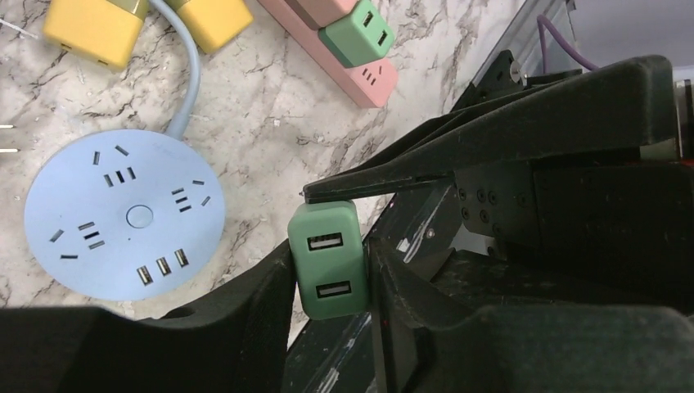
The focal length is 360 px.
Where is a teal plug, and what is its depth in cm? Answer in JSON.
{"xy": [326, 246], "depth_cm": 12.7}
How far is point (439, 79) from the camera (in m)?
0.423
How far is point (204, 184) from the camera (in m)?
0.242
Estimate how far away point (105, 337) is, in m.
0.036
